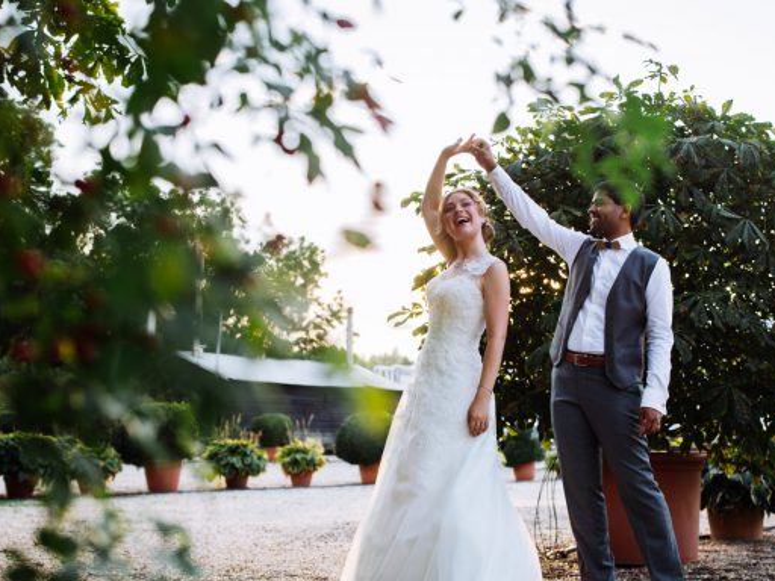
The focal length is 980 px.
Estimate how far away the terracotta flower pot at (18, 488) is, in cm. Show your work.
Edges: (4, 484), (36, 484)
Real span ~ 38.3 cm
Span in the image = 36 - 4 = 32 px
Depth = focal length * real span / span in the image = 980 * 38.3 / 32 = 1172.9 cm
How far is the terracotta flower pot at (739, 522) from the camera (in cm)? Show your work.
Edges: (709, 524), (764, 522)
Real span ~ 40.3 cm
Span in the image = sqrt((764 - 709)**2 + (524 - 522)**2) = 55 px
Depth = focal length * real span / span in the image = 980 * 40.3 / 55 = 718.1 cm
